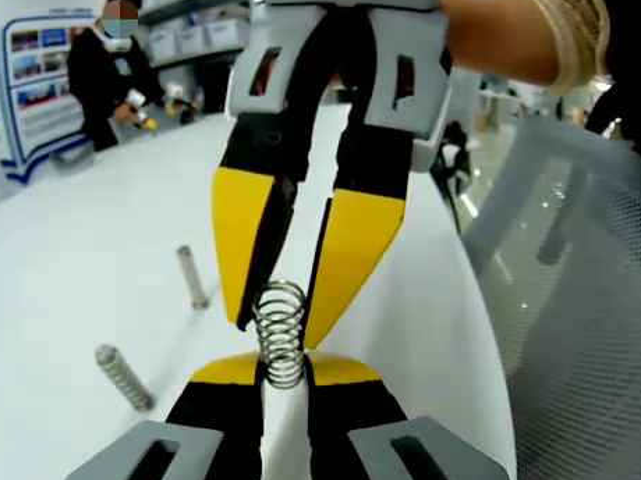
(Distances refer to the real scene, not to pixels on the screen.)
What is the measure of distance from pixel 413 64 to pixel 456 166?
2.952ft

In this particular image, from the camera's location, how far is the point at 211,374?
0.275ft

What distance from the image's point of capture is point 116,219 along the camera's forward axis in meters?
0.381

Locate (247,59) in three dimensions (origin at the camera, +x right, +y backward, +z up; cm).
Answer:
(-2.7, -9.7, 7.0)

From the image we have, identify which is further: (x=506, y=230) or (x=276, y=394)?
(x=506, y=230)

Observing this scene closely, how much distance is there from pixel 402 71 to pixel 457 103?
3.891ft

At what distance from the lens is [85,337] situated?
0.608 feet

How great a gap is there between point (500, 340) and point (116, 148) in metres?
1.308

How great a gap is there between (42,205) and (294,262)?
25.58 inches

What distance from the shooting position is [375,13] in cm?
9.2

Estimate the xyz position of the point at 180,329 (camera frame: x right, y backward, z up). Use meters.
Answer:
(-0.108, -0.209, -0.073)

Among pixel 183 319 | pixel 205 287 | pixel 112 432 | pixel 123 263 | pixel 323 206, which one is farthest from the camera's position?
pixel 323 206

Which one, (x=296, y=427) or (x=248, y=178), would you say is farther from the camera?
(x=296, y=427)

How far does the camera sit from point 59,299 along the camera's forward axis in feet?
0.714

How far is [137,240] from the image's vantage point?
32.6 cm

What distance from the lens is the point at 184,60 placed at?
6.461ft

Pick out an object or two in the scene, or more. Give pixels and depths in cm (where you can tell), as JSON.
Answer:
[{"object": "spring", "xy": [280, 331]}, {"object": "mesh chair", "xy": [606, 331]}, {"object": "bare pin", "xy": [192, 278], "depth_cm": 21.4}]

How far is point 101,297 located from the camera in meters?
0.232
